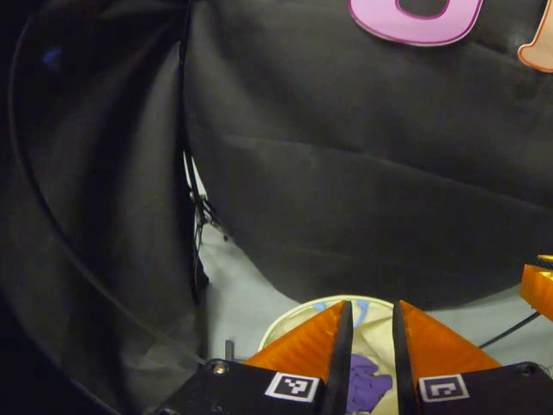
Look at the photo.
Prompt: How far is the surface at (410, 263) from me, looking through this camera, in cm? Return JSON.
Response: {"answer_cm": 67.4}

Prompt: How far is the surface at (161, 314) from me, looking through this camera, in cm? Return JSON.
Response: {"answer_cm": 69.0}

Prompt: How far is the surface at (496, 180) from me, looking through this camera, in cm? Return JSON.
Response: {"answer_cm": 43.1}

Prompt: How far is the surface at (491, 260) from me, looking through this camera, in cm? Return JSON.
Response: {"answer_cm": 57.9}

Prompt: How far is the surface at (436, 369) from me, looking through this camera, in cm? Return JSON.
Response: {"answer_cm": 7.6}

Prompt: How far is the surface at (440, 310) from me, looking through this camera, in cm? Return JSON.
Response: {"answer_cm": 78.3}

